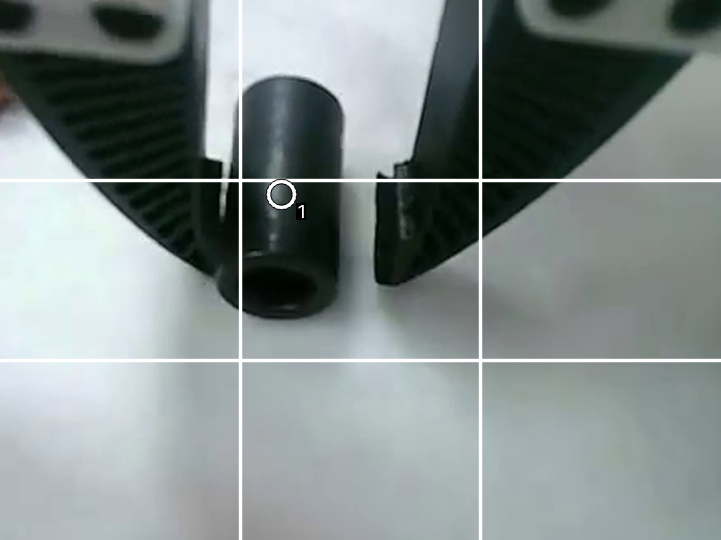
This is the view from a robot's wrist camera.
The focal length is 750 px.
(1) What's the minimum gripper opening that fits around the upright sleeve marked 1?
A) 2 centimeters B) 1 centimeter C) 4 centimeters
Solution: A
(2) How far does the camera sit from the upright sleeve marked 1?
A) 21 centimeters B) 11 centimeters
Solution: B
